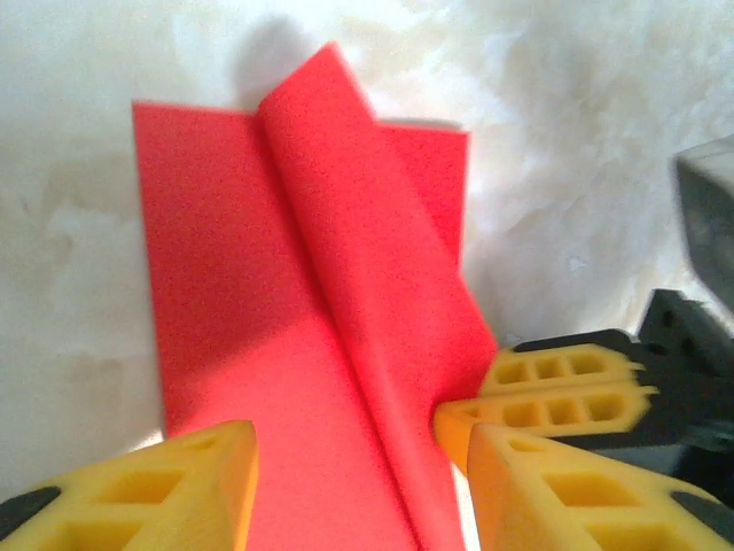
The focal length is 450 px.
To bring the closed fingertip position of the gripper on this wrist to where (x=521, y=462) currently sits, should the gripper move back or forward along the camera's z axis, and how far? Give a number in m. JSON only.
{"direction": "back", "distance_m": 0.021}

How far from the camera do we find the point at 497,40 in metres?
0.147

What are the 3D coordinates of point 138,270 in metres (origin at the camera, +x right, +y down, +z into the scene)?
(-0.045, -0.002, 0.091)

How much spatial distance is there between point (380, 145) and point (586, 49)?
132 mm

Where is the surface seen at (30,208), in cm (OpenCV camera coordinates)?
(-5.8, -1.3, 7.9)

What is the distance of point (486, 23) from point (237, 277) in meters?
0.113

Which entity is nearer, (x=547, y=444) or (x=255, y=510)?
(x=547, y=444)

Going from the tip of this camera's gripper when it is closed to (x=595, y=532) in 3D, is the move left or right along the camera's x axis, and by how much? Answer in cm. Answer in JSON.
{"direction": "right", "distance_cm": 3.0}

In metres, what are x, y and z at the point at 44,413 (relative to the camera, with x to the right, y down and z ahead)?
(-0.060, 0.026, 0.085)

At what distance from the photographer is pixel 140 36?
8.5 cm

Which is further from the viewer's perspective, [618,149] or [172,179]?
[618,149]

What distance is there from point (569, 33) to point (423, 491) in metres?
0.177

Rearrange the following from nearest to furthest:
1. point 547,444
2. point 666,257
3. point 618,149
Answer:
point 547,444
point 618,149
point 666,257

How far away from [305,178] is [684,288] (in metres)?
0.316

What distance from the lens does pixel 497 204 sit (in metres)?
0.162

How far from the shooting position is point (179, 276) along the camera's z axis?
0.317 ft

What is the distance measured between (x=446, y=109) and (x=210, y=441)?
0.113 metres

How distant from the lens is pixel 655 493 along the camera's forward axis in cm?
6.4

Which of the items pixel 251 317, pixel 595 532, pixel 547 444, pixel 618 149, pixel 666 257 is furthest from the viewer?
pixel 666 257

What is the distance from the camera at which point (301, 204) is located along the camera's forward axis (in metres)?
0.107

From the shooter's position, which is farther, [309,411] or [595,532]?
[309,411]

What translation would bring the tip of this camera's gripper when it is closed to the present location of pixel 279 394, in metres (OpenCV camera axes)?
(-0.022, -0.005, 0.023)

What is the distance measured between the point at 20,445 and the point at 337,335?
73 millimetres

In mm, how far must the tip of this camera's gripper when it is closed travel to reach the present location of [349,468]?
49

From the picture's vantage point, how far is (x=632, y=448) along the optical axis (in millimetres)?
113

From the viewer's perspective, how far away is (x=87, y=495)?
0.207 feet

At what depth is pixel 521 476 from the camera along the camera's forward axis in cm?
6.8
